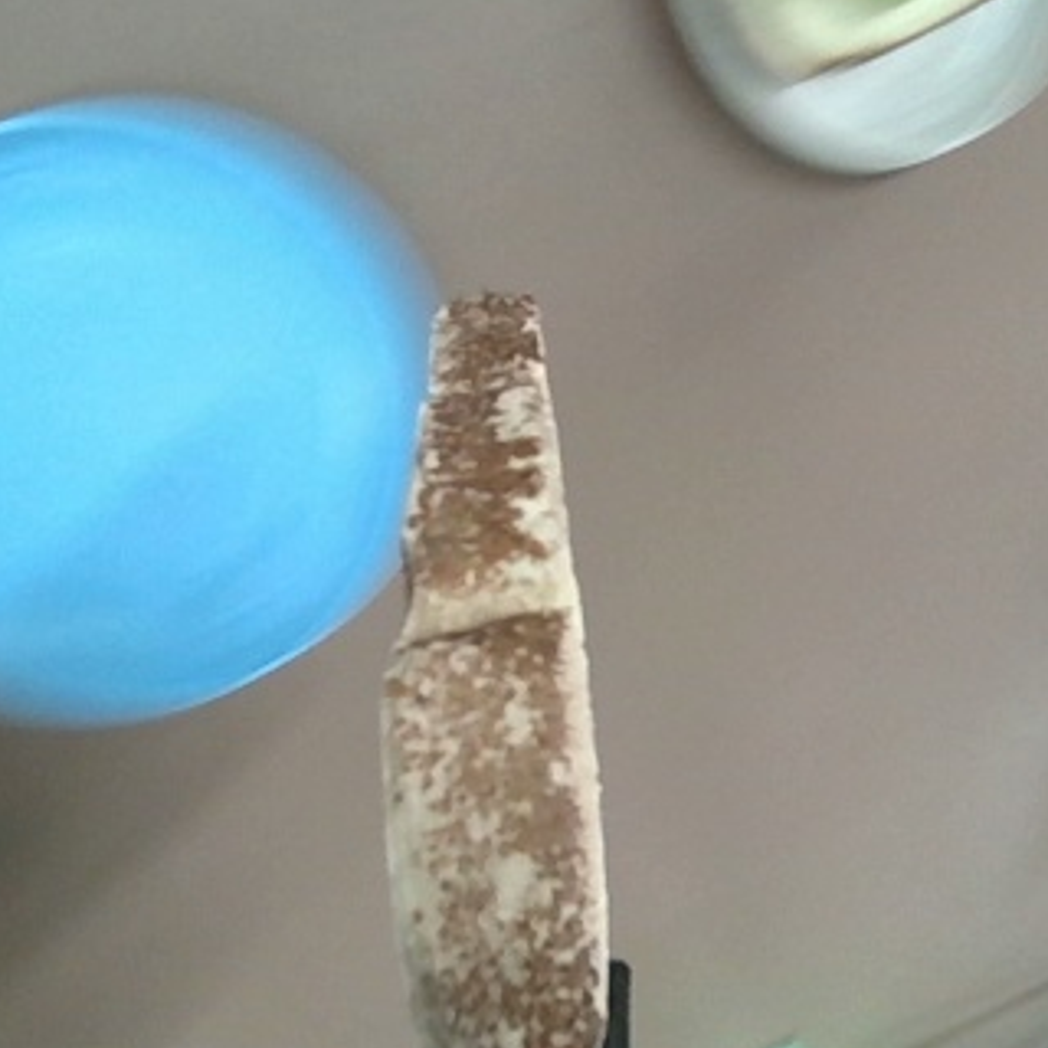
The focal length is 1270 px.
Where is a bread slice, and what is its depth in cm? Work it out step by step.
Pixel: (489, 718)
Edge pixels: (383, 718), (589, 705)
Apparent size = √((589 − 383)² + (718 − 705)²) = 206 px
Actual size ≈ 2.0 cm
Depth = focal length × actual size / apparent size = 1270 × 2.0 / 206 = 12.3 cm
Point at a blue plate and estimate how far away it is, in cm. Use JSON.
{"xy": [80, 384], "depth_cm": 41.4}
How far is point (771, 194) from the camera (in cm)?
52.3
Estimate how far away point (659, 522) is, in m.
0.544
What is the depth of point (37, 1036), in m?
0.479
